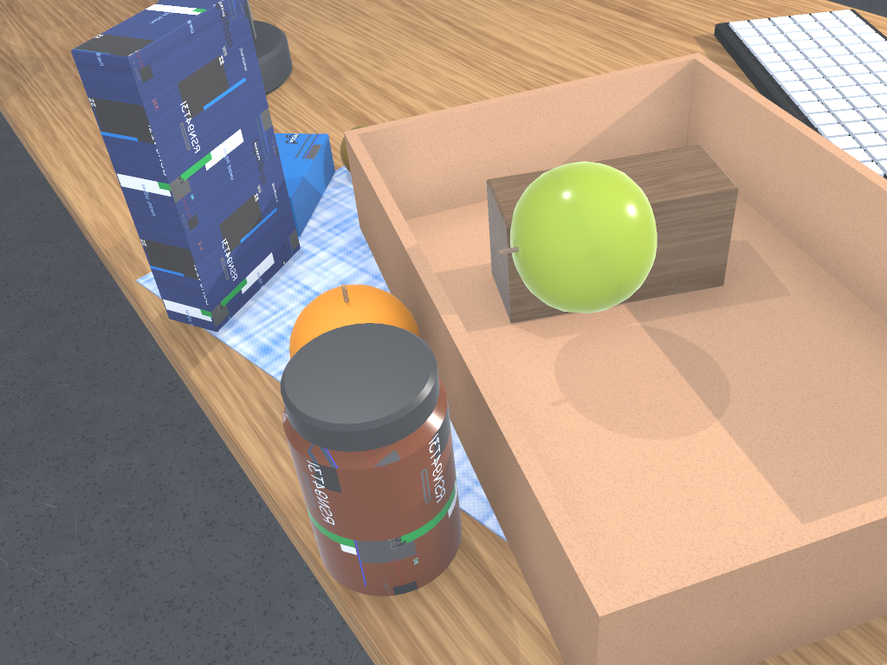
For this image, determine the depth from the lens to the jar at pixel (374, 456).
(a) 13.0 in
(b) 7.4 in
a

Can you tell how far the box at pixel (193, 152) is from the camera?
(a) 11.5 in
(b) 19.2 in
b

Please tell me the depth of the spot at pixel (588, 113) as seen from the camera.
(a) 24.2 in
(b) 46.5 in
a

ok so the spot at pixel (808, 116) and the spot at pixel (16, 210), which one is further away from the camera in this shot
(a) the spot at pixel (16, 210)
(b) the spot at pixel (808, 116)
a

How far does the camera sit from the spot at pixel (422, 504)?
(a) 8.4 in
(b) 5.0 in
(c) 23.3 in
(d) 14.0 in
d

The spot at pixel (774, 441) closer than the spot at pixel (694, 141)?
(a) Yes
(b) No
a

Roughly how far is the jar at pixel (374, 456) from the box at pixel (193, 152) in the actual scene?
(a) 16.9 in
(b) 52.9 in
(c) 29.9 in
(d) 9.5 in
d

